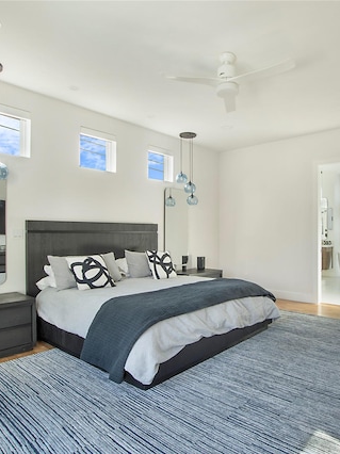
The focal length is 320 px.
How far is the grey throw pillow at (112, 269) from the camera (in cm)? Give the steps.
Opposite edges: (106, 253), (120, 280)
True span ≈ 41.6 cm
Span in the image = √((120 − 106)² + (280 − 253)²) = 30 px
Distance = focal length × true span ÷ span in the image = 320 × 41.6 ÷ 30 = 443.7 cm
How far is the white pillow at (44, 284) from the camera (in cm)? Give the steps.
Opposite edges: (35, 284), (54, 281)
True span ≈ 23.6 cm
Span in the image = √((54 − 35)² + (284 − 281)²) = 19 px
Distance = focal length × true span ÷ span in the image = 320 × 23.6 ÷ 19 = 397.5 cm
